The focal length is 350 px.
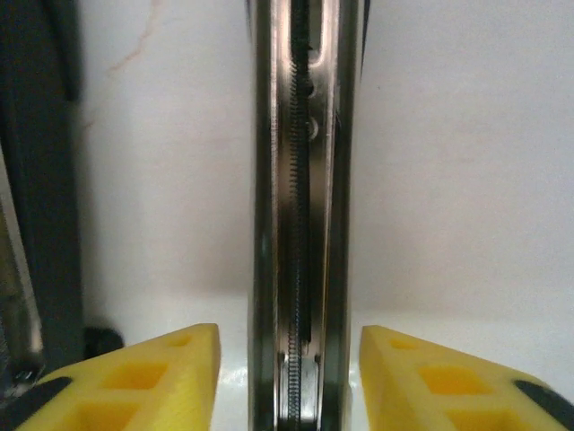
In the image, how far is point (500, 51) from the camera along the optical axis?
0.296 ft

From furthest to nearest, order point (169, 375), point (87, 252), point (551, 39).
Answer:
point (87, 252), point (551, 39), point (169, 375)

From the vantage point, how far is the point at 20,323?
0.299 ft

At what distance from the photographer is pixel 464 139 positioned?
9.5 centimetres

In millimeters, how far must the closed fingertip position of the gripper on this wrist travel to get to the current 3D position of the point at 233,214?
40

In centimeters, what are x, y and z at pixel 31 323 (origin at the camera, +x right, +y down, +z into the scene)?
(-6.6, 2.8, 9.1)

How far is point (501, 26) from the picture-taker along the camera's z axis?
8.9cm

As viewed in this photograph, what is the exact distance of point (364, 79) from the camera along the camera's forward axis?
0.311 ft

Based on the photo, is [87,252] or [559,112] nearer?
[559,112]

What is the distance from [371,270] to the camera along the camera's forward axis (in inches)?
4.11

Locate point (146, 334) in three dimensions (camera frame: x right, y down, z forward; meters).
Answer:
(-0.046, 0.039, 0.116)

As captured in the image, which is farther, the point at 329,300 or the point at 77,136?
the point at 77,136

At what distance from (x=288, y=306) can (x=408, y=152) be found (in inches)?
2.09

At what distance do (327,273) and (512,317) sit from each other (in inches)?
2.46

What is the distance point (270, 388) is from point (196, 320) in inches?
1.45

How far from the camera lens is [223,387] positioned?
0.117 metres

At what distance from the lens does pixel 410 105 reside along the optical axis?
0.095 metres

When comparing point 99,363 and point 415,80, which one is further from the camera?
point 415,80

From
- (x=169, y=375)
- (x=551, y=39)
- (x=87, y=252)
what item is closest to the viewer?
(x=169, y=375)

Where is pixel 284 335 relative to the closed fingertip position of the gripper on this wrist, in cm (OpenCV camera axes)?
(-0.1, -0.4, -0.7)

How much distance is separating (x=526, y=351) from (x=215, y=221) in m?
0.101

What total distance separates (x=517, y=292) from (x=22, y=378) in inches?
5.48

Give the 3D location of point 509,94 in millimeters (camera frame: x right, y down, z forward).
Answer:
(59, -32, 92)

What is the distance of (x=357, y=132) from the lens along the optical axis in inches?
3.84

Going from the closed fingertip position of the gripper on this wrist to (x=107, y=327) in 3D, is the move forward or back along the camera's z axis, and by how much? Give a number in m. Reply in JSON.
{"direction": "forward", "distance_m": 0.023}

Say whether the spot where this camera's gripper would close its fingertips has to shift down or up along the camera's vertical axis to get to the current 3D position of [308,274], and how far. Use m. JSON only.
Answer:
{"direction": "up", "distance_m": 0.020}

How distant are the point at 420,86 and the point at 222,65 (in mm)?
54
